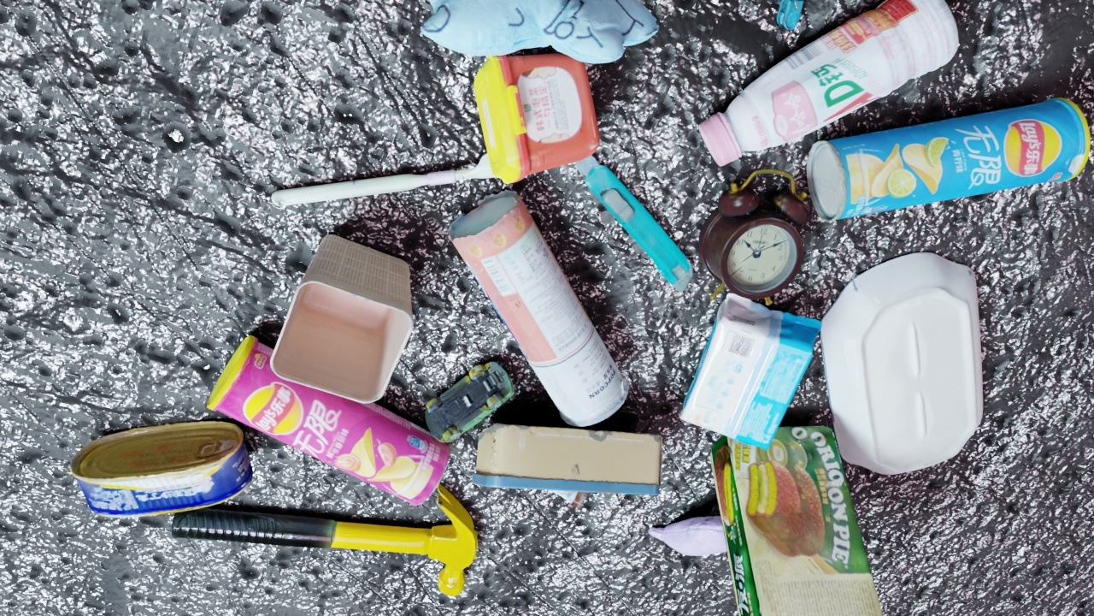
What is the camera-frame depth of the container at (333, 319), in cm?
64.2
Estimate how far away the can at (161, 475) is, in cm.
71.3
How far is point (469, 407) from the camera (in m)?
0.719
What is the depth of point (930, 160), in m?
0.631
